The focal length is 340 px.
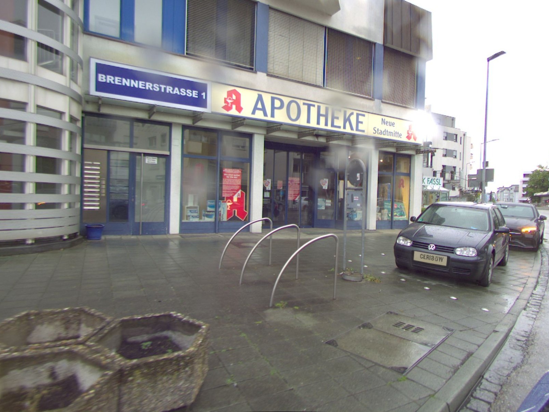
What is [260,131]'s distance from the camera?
10.8 meters

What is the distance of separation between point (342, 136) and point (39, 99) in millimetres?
8089

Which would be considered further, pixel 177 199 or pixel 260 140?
pixel 177 199

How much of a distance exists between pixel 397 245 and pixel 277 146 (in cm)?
708

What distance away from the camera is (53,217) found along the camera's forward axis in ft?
22.4

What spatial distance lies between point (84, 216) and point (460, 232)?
8.58 metres

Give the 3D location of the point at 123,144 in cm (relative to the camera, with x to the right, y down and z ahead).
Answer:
(-458, -178, 1045)

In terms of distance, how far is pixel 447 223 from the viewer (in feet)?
22.2

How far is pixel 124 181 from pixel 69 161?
1.35 meters

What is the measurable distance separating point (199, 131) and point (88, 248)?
16.3 feet

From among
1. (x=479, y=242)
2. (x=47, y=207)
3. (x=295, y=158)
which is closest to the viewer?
(x=479, y=242)

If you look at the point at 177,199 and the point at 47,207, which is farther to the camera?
the point at 177,199

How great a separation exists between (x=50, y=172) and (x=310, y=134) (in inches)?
296

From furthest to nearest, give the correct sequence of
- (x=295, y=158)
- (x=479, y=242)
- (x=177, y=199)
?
(x=295, y=158), (x=177, y=199), (x=479, y=242)

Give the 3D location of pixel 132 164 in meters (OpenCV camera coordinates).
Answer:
(-3.77, -1.07, 9.22)

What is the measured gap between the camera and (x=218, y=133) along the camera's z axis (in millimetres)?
10230

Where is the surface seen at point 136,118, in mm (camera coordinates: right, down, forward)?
(-3686, -2247, 9198)

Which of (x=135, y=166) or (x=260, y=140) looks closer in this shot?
(x=135, y=166)

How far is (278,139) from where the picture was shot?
12.1 meters

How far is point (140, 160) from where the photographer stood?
10712 millimetres

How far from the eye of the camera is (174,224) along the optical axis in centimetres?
979

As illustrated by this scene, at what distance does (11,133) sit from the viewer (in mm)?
6362

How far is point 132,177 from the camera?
35.3 feet
